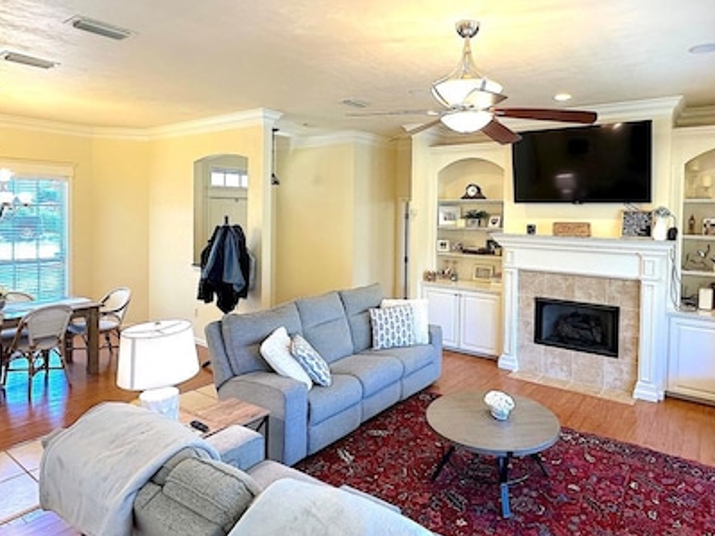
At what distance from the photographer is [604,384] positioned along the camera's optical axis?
465 cm

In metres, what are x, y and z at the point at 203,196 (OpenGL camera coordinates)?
(-2.28, 1.13, -7.52)

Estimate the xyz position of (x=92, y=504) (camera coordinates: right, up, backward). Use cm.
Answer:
(-80, -72, -166)

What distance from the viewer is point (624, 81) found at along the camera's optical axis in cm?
350

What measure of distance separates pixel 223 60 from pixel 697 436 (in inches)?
180

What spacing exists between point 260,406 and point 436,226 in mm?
3567

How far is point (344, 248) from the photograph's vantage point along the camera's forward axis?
674 centimetres

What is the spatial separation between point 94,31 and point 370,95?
2174 mm

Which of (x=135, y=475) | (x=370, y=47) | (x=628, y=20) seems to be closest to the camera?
(x=135, y=475)

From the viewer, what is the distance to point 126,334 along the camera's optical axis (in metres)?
2.44

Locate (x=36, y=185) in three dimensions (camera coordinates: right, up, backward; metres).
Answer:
(-3.98, 1.09, -6.47)

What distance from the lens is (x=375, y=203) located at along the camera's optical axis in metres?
7.00

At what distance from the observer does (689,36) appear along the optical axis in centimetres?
253

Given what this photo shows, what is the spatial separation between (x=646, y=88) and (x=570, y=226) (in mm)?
1500

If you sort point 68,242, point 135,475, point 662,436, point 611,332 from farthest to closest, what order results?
point 68,242, point 611,332, point 662,436, point 135,475

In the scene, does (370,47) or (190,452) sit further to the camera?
(370,47)

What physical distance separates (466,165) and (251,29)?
154 inches

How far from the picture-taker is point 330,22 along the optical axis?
8.63 feet

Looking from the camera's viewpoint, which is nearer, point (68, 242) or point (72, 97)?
point (72, 97)

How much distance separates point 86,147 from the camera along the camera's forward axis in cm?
668

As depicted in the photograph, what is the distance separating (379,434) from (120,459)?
2382 mm

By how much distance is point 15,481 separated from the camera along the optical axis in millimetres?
3375

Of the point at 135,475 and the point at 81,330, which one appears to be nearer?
the point at 135,475
